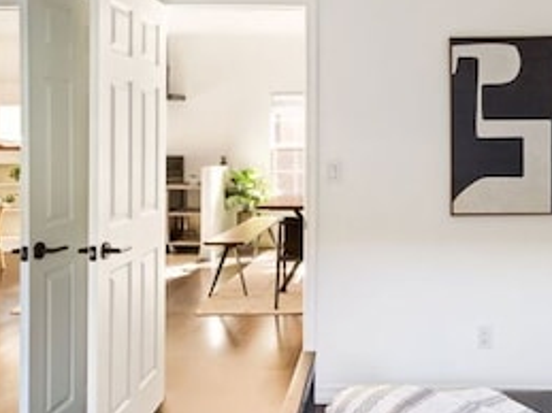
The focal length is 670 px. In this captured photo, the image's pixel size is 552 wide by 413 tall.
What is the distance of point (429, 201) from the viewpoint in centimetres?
324

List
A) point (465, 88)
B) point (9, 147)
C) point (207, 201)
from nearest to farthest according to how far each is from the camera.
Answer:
point (9, 147), point (465, 88), point (207, 201)

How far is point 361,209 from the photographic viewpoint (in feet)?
10.8

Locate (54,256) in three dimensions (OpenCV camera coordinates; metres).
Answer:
(-0.82, 0.18, 2.74)

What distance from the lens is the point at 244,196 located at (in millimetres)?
7854

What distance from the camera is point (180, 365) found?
413 centimetres

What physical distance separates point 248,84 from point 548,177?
17.4 ft

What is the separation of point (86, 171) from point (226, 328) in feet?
7.11

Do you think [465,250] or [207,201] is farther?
[207,201]

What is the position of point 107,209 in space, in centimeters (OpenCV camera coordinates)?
(-61, 0, 265)

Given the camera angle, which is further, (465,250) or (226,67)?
(226,67)

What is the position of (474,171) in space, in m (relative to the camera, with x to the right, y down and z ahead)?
(0.97, -0.17, 3.16)

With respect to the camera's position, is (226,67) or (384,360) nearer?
(384,360)

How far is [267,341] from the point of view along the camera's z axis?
14.9ft

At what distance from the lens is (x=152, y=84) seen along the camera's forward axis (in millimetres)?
3140

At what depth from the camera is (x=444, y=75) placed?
316 centimetres

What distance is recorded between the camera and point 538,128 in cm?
310

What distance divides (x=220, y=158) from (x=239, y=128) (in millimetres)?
417

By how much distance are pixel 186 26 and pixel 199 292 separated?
2711mm

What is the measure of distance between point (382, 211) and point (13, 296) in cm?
162

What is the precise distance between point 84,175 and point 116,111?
0.39 metres

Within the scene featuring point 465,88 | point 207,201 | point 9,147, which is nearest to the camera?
point 9,147

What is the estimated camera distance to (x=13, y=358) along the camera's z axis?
2.91 m
